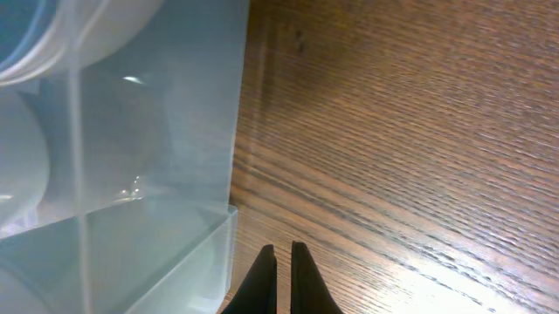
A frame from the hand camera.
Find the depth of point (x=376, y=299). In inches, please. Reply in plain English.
I'd estimate 5.9 in.
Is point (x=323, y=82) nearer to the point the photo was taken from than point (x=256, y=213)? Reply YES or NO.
YES.
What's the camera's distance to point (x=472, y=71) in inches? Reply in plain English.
That's 4.6 in.
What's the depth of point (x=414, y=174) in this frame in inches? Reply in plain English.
About 5.2 in.
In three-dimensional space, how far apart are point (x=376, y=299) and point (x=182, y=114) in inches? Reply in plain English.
5.8 in
